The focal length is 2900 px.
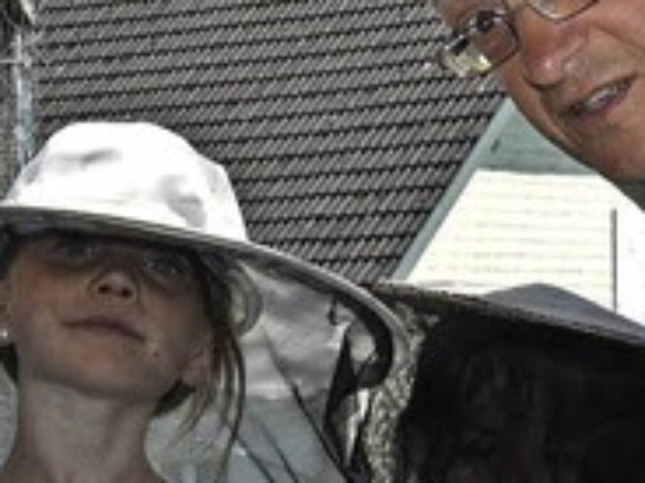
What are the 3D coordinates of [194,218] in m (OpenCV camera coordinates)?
(-0.13, -0.02, 3.01)

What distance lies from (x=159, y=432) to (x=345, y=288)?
0.29 meters

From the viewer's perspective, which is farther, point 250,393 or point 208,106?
point 208,106

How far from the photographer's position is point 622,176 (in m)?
2.15

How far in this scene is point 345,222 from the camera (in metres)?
14.2

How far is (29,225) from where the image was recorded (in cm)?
299

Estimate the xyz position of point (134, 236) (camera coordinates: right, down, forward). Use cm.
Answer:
(-19, -1, 288)

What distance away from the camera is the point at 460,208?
14.9 metres

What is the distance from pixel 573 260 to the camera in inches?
608

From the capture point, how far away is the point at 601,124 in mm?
2093

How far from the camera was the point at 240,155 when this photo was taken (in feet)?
48.2

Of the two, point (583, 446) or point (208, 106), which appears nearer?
point (583, 446)

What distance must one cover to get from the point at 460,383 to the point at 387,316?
214mm

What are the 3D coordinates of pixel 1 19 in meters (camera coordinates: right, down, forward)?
(-0.57, -0.40, 5.21)

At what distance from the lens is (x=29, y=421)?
307cm

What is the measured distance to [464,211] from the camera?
1491 centimetres

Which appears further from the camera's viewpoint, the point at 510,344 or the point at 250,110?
the point at 250,110

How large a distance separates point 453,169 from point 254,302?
435 inches

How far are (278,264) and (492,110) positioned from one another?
11318 mm

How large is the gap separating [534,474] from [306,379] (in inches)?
11.6

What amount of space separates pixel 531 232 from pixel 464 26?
13.2 meters
